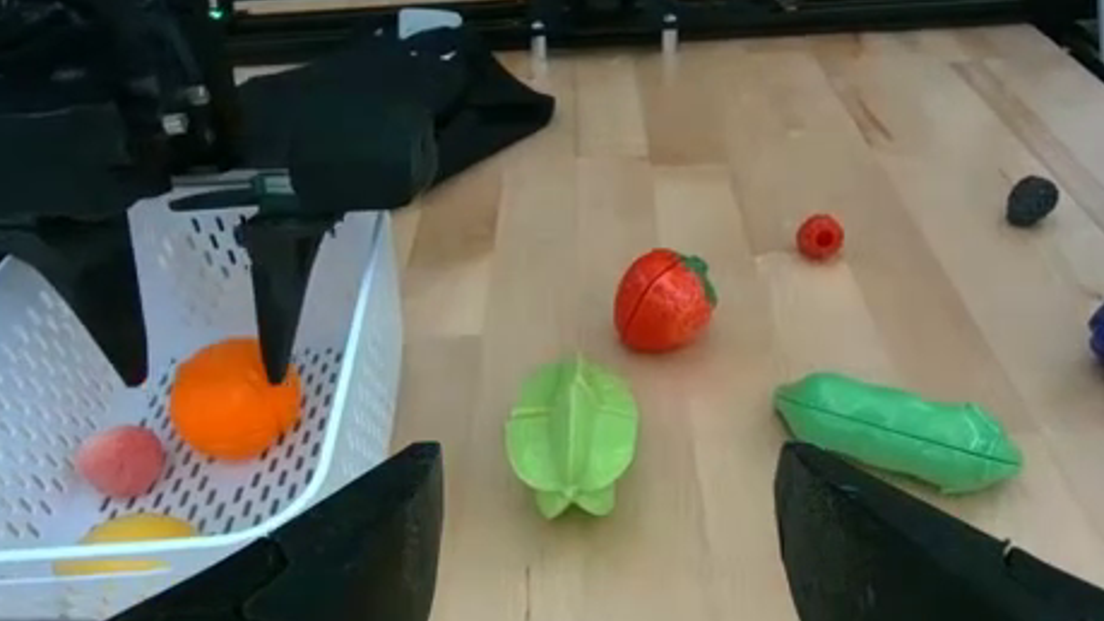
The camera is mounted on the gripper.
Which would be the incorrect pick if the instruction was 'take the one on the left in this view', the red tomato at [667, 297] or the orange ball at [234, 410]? the red tomato
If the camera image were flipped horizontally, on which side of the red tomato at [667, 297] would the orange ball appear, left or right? right
